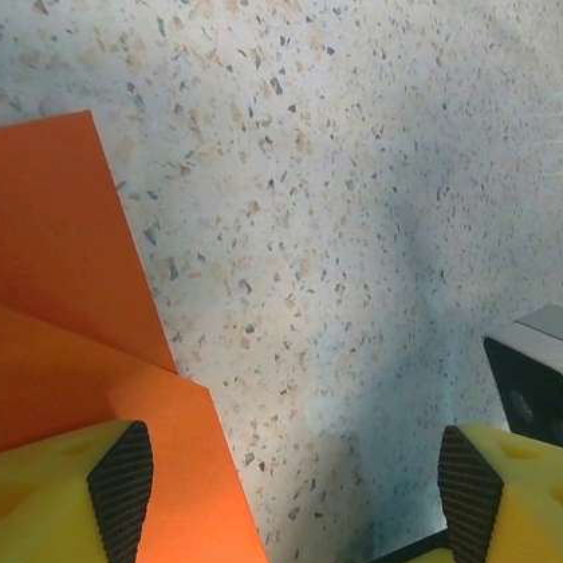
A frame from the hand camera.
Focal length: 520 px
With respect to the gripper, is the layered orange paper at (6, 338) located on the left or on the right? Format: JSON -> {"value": "left"}
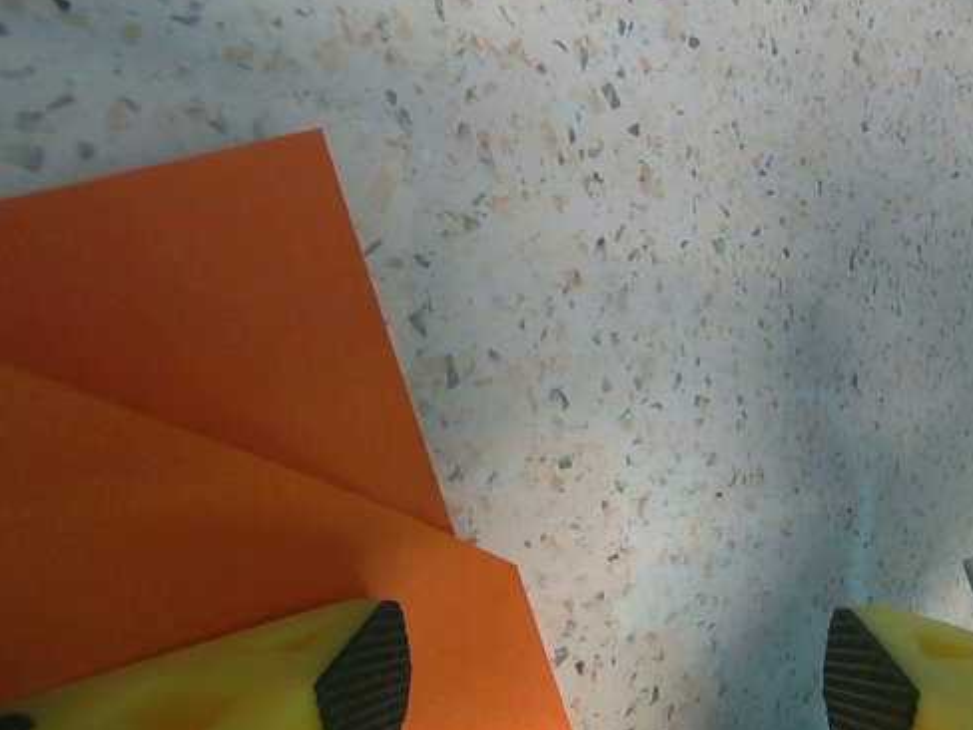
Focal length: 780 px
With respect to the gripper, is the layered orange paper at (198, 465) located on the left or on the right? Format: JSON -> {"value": "left"}
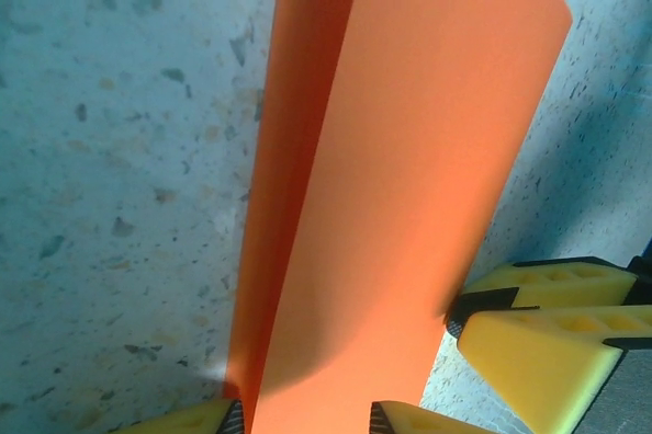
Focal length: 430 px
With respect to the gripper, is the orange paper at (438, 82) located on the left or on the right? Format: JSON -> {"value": "right"}
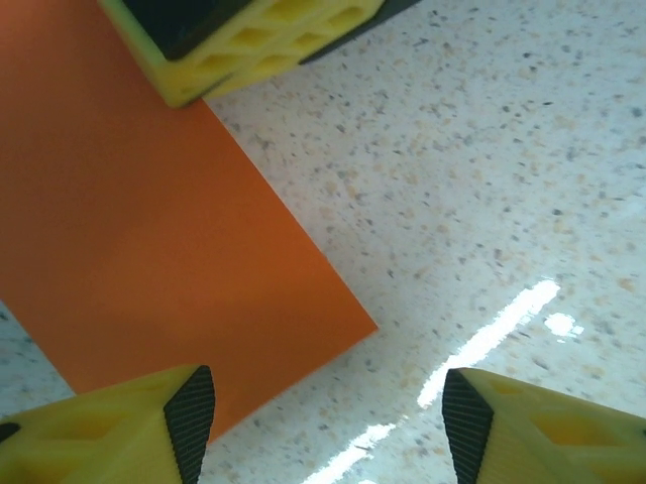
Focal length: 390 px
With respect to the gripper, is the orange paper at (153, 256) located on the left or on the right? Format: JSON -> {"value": "left"}
